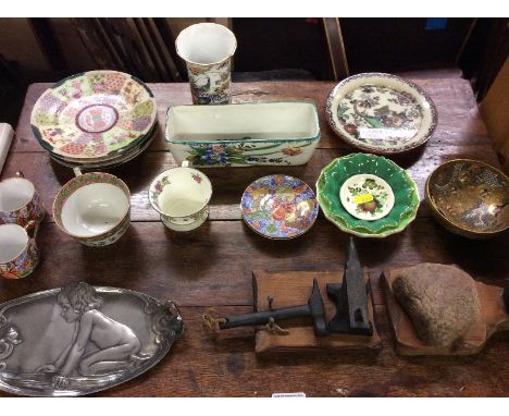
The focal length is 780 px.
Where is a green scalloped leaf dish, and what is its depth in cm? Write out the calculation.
Position in the image: (379, 170)
Opposite edges: (318, 181), (417, 209)
Apparent span = sqrt((417 - 318)^2 + (209 - 181)^2) = 103 px
Physical span ≈ 15.0 cm
Depth = focal length * physical span / apparent span = 780 * 15.0 / 103 = 113.6 cm
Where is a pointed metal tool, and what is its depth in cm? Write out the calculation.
Position in the image: (277, 316)
Opposite edges: (207, 323), (324, 310)
Apparent span = sqrt((324 - 207)^2 + (323 - 310)^2) = 118 px
Physical span ≈ 15.3 cm
Depth = focal length * physical span / apparent span = 780 * 15.3 / 118 = 101.1 cm
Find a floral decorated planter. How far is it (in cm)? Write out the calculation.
Position in the image: (243, 134)
Opposite edges: (165, 135), (319, 132)
Apparent span = sqrt((319 - 165)^2 + (135 - 132)^2) = 154 px
Physical span ≈ 22.9 cm
Depth = focal length * physical span / apparent span = 780 * 22.9 / 154 = 116.0 cm
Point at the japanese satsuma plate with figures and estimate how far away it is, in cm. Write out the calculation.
Position in the image: (94, 115)
Opposite edges: (32, 127), (154, 104)
Apparent span = sqrt((154 - 32)^2 + (127 - 104)^2) = 124 px
Physical span ≈ 19.4 cm
Depth = focal length * physical span / apparent span = 780 * 19.4 / 124 = 122.0 cm
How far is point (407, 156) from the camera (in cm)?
120.2
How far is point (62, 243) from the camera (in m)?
1.118
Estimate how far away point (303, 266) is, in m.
1.098
